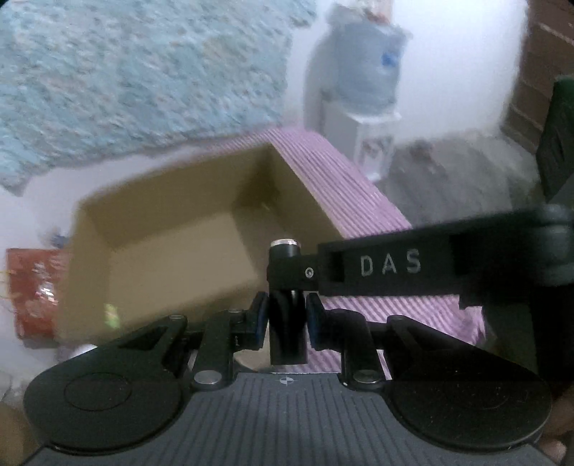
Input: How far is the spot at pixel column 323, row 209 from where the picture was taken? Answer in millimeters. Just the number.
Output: 273
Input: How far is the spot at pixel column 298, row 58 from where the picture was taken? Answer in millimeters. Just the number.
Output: 896
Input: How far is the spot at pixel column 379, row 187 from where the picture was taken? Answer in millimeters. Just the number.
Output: 1200
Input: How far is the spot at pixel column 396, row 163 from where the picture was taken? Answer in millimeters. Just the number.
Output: 1347
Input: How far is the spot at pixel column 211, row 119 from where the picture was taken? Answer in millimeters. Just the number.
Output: 916
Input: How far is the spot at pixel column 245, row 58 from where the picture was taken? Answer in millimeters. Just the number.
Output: 806
